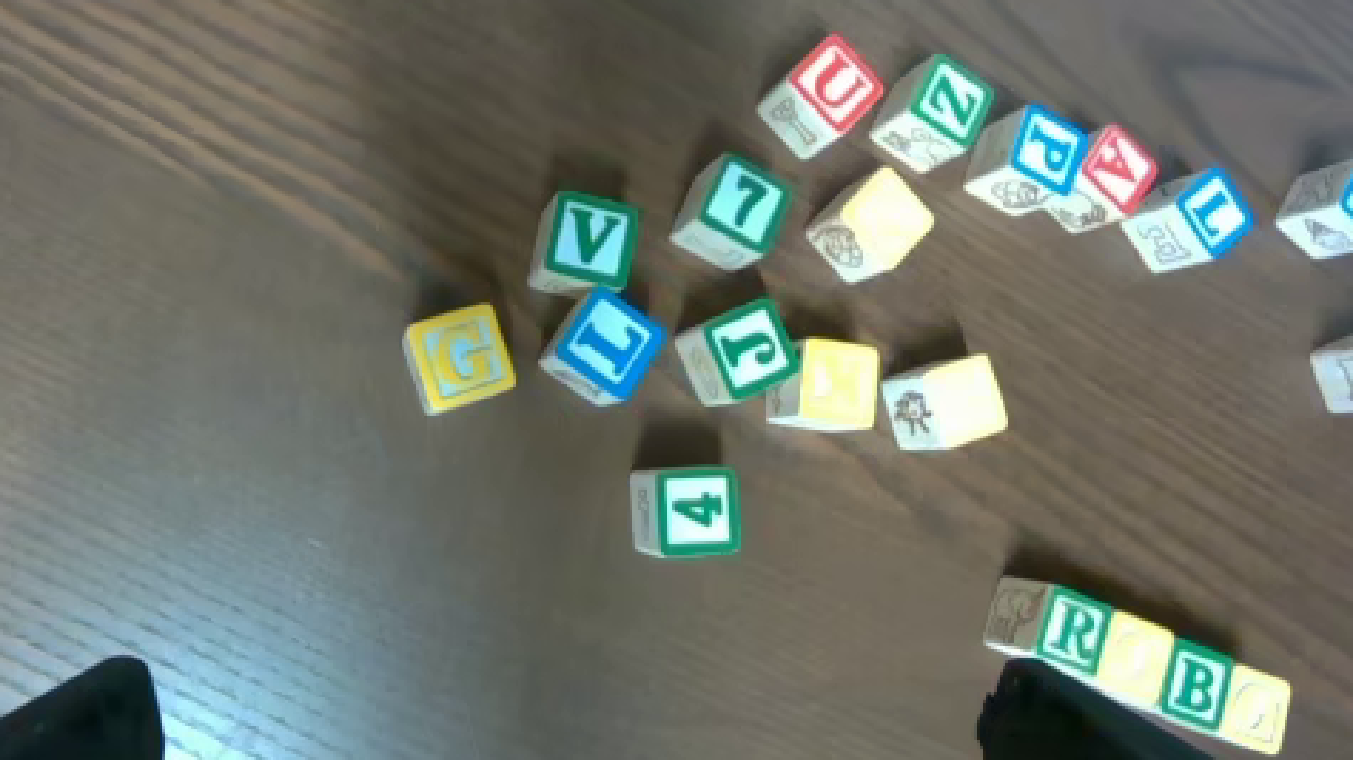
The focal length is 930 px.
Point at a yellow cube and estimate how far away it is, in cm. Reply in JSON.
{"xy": [821, 399], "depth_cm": 33.8}
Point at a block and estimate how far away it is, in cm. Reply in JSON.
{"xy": [873, 226], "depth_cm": 34.8}
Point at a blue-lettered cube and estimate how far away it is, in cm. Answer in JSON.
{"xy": [599, 357], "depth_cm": 32.0}
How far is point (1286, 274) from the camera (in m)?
0.429
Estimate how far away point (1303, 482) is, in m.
0.421
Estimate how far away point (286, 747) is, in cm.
31.6
